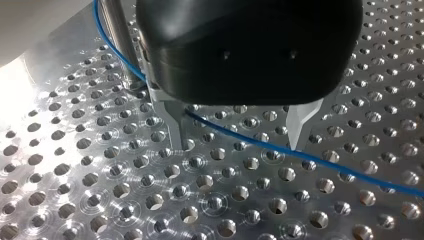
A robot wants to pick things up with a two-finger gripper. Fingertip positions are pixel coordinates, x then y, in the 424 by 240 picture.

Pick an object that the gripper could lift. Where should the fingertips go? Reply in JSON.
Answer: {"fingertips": [[241, 160], [255, 125]]}

